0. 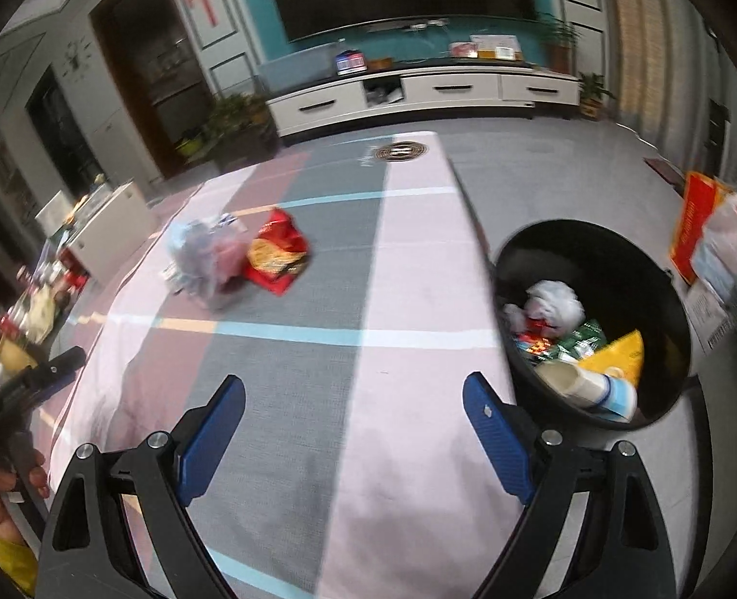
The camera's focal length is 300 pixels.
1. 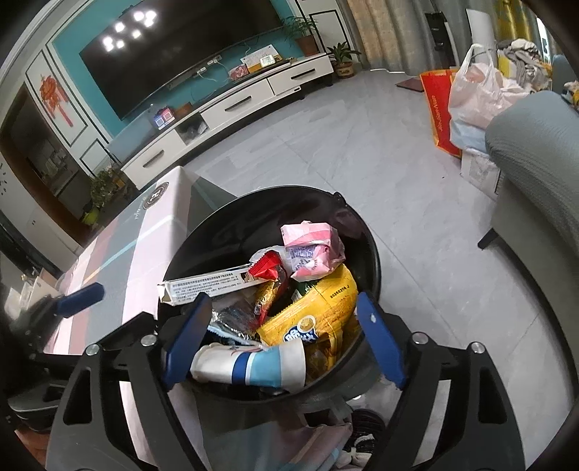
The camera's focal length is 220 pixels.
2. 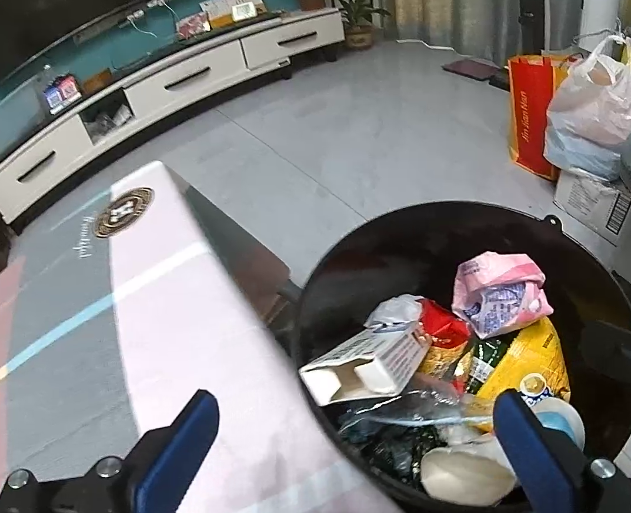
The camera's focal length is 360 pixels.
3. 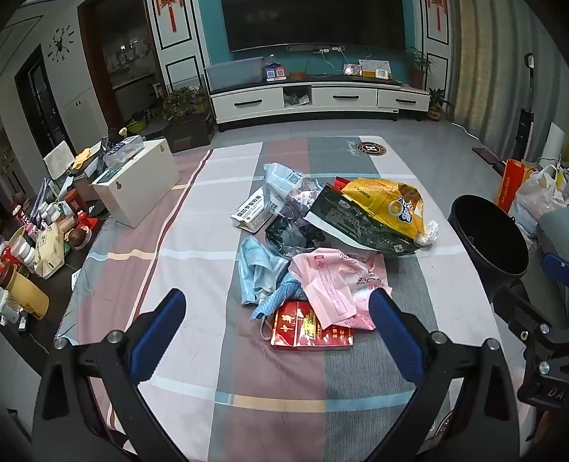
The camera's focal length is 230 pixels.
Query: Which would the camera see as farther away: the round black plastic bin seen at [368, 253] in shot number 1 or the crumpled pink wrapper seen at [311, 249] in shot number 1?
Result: The crumpled pink wrapper.
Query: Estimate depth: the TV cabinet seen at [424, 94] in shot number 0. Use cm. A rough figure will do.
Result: 146cm.
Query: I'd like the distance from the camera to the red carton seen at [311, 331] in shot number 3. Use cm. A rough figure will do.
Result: 23cm.
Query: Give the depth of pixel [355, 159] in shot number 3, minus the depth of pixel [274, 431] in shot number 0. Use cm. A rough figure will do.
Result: 30cm.
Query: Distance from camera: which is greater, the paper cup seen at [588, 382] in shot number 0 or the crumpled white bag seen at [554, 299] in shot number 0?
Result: The crumpled white bag.
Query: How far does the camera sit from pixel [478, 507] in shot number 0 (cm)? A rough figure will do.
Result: 14cm.
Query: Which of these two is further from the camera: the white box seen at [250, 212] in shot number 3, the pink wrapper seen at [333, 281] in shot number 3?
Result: The white box.
